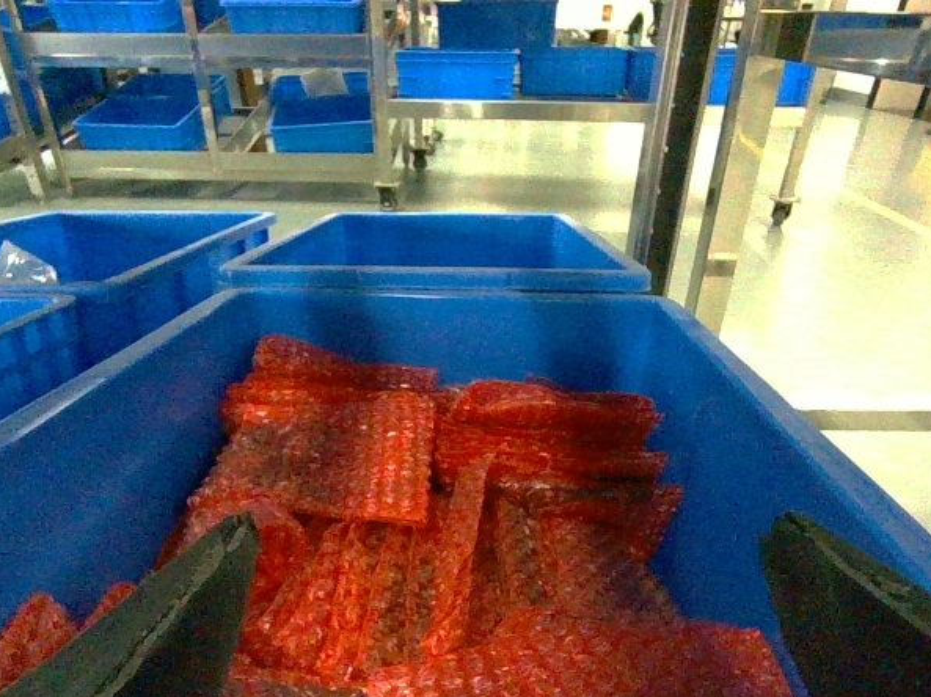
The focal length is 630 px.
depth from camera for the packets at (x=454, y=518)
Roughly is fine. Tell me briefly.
Roughly 341 millimetres.
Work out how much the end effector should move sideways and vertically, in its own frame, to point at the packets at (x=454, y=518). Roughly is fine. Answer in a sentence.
It's 8 millimetres to the left and 160 millimetres down.
